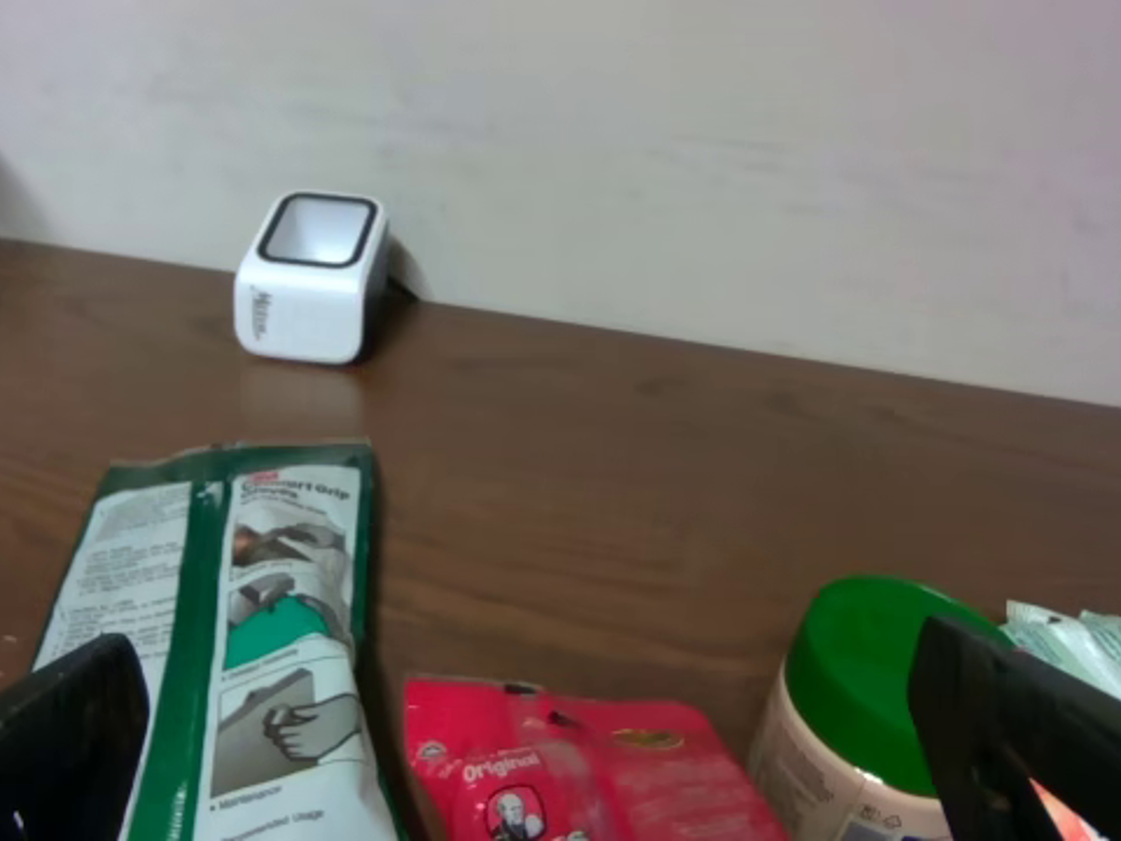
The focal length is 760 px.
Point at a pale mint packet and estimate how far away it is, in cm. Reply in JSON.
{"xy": [1094, 645], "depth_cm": 28.1}
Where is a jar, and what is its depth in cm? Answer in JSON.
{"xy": [839, 772], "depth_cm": 21.6}
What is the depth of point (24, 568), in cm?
33.5
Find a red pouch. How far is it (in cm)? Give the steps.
Location: (545, 767)
Endpoints: (409, 760), (732, 760)
Apparent size = 732 - 409 = 323 px
Physical size ≈ 10.3 cm
Distance = focal length * physical size / apparent size = 760 * 10.3 / 323 = 24.2 cm
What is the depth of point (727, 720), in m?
0.297
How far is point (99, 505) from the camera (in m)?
0.363
